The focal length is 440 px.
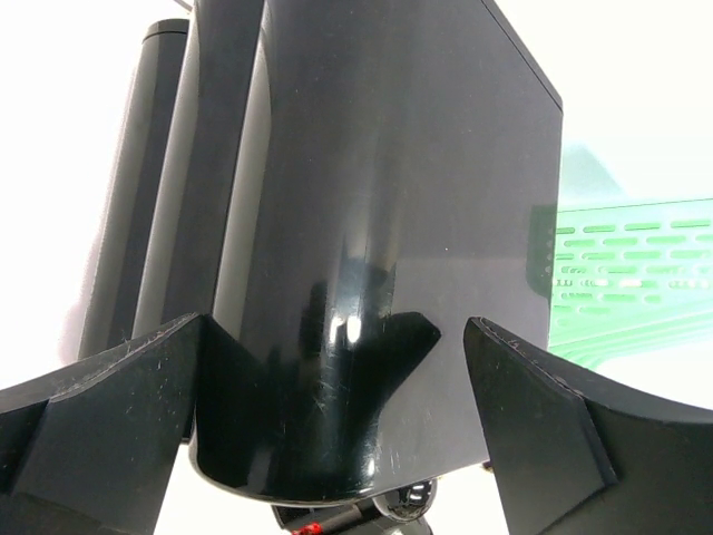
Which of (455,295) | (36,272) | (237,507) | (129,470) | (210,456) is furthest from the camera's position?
(237,507)

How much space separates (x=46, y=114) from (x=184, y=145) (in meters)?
0.134

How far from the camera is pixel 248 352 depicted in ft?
0.383

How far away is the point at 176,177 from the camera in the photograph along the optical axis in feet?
0.474

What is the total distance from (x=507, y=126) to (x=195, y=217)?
13.9cm

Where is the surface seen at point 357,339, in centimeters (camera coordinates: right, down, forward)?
(0.1, 1.8, 12.0)

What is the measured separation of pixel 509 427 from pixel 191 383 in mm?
93

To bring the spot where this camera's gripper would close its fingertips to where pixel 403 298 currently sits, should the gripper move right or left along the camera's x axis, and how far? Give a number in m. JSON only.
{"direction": "right", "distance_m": 0.021}

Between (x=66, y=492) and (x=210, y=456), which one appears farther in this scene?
(x=210, y=456)

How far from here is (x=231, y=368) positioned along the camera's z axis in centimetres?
11.9

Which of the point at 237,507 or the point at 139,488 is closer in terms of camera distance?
the point at 139,488

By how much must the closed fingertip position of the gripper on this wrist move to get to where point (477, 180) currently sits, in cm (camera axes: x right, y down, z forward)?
(5.4, -5.4, 2.1)

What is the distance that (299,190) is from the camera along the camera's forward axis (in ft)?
0.393

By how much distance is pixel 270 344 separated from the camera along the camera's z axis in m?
0.115

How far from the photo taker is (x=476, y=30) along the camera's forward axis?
0.556 ft

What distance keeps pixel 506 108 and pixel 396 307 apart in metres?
0.116

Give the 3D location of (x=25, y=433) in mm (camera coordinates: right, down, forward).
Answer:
(-52, 25, 68)

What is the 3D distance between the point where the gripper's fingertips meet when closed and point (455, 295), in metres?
0.044

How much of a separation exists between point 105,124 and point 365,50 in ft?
0.603

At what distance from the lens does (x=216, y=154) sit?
139 millimetres

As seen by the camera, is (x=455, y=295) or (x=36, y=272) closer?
(x=455, y=295)

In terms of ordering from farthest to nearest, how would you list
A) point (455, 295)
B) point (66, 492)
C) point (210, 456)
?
point (455, 295), point (210, 456), point (66, 492)

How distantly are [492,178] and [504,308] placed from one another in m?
0.056

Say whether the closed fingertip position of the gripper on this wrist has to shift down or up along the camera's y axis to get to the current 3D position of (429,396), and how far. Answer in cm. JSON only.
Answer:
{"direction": "down", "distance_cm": 2.4}

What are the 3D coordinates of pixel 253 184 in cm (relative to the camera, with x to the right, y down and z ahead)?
(-2.8, -2.6, 12.4)

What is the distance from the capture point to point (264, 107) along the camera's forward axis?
127 mm

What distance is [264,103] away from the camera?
0.127m
